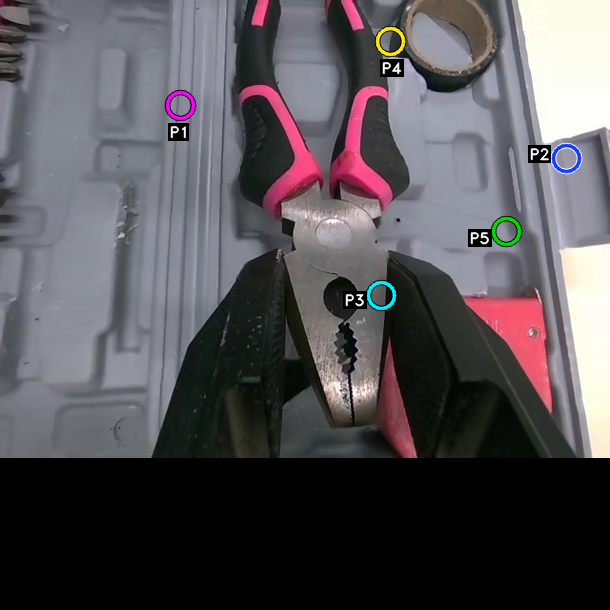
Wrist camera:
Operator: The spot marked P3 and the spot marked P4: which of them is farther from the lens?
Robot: the spot marked P4
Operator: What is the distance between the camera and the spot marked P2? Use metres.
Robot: about 0.130 m
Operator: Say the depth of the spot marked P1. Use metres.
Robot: about 0.137 m
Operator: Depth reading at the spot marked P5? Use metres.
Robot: about 0.138 m
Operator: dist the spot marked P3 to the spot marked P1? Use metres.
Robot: about 0.101 m
